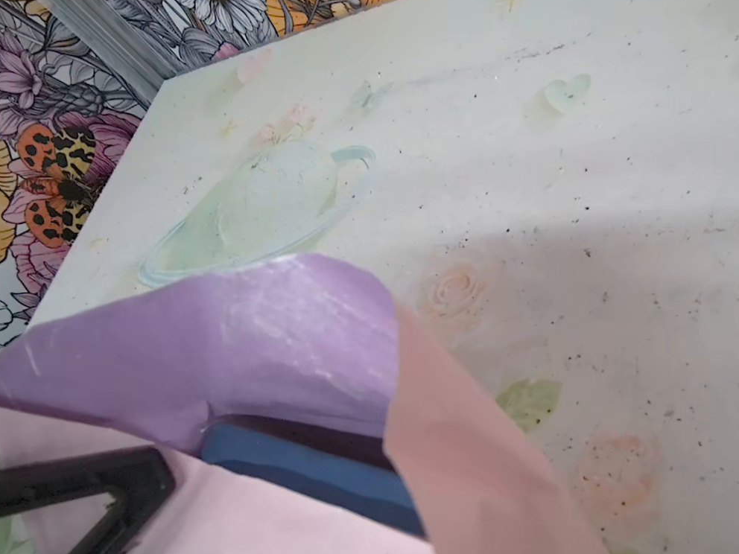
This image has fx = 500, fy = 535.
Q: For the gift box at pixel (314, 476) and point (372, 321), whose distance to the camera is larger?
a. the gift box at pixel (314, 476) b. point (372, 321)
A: a
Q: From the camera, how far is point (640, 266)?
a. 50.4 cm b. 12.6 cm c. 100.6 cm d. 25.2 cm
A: d
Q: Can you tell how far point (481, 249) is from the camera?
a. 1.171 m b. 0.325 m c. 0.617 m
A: b
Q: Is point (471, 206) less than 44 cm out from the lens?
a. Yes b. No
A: a
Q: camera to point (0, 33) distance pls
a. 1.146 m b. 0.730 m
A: b
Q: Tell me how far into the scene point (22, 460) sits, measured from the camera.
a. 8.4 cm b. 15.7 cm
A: b
